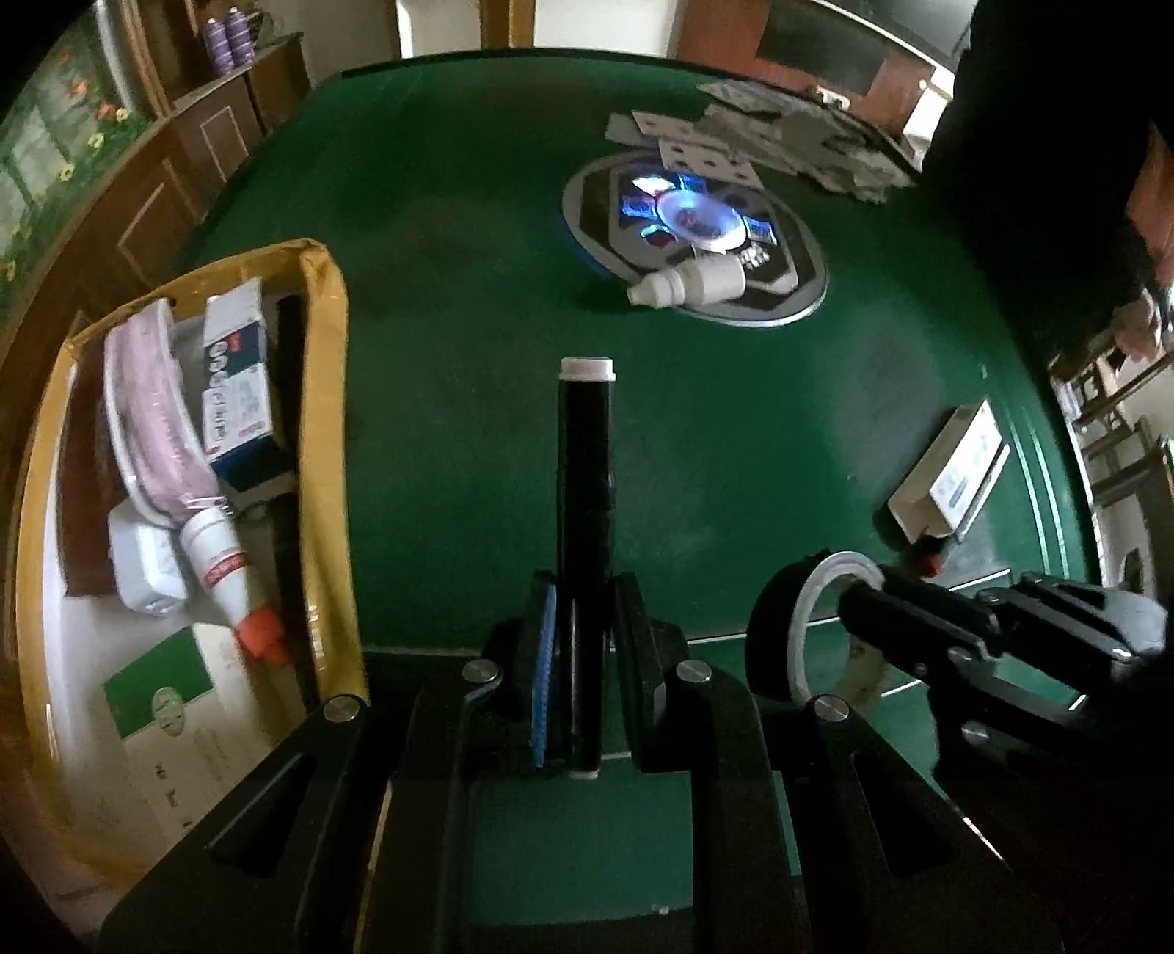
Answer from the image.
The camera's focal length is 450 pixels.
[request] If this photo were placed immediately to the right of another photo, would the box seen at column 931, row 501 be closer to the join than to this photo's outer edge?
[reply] No
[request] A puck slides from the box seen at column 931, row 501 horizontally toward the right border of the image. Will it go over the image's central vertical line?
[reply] No
